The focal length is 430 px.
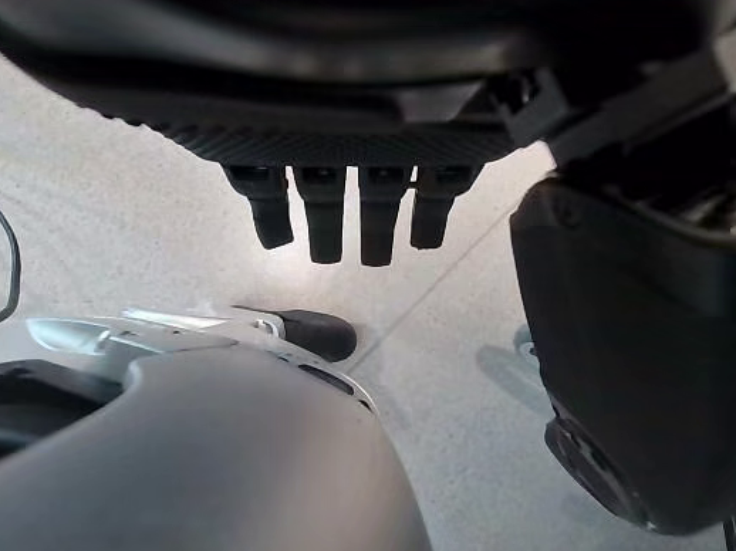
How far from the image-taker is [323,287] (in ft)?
2.018

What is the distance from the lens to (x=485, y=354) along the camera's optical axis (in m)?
0.595

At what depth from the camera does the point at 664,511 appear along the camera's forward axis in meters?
0.070

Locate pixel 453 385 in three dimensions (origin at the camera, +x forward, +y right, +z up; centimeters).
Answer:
(59.2, 12.0, -15.4)

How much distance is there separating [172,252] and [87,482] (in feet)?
1.932

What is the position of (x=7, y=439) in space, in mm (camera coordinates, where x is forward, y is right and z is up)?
(94, -82, -37)

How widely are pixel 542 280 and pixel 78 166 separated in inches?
29.87

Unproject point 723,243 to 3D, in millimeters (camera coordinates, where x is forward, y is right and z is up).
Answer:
(46, 37, 3)

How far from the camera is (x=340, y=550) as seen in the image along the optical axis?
0.098m

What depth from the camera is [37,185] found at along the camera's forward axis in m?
0.652

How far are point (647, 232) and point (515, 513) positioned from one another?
0.650 m

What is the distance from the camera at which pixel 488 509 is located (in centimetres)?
58.1

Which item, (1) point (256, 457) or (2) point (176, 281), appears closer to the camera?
(1) point (256, 457)

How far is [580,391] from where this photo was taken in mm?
73

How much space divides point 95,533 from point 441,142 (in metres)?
0.091

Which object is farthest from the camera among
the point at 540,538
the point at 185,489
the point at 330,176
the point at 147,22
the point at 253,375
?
the point at 540,538

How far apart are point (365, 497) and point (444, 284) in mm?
488

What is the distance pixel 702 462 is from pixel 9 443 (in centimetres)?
13.4

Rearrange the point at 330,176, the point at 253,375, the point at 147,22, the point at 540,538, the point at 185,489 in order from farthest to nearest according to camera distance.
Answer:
the point at 540,538, the point at 253,375, the point at 330,176, the point at 185,489, the point at 147,22

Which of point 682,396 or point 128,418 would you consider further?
point 128,418

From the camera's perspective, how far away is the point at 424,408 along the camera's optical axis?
1.938ft

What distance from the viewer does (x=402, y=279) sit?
0.606 metres

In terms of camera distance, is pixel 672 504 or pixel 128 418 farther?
pixel 128 418
